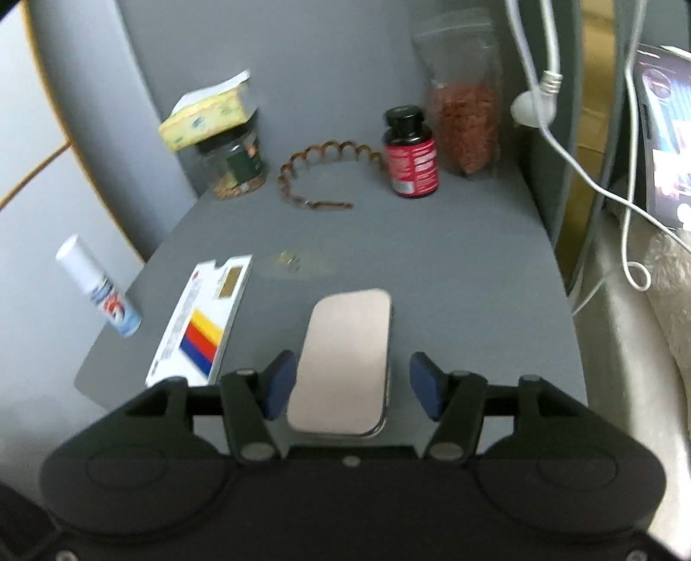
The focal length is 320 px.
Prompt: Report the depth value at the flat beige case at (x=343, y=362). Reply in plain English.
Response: 211 millimeters.

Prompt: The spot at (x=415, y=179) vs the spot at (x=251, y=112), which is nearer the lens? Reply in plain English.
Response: Pretty sure it's the spot at (x=415, y=179).

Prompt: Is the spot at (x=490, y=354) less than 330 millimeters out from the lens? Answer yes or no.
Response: Yes

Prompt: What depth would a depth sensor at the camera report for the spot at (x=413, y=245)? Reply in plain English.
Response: It's 291 millimeters away.

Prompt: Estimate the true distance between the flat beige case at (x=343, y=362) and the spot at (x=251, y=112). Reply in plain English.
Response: It comes to 369 millimeters.

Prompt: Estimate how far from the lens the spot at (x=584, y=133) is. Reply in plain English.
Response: Roughly 189 millimeters from the viewpoint.

